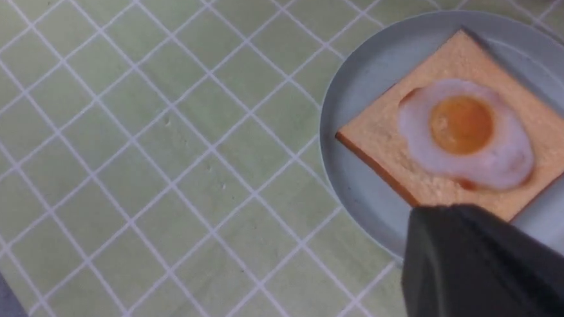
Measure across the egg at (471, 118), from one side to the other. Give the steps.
Physical size ≈ 6.7 cm
Opposite edges: (450, 177), (484, 86)
Apparent size = √((484 - 450)² + (177 - 86)²) = 97 px
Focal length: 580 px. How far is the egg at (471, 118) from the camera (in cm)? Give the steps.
Depth = focal length × physical size / apparent size = 580 × 6.7 / 97 = 40.1 cm
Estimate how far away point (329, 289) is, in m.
0.382
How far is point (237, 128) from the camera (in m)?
0.434
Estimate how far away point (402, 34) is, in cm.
42.9
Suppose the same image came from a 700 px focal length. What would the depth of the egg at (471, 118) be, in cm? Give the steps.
Depth = focal length × physical size / apparent size = 700 × 6.7 / 97 = 48.4 cm
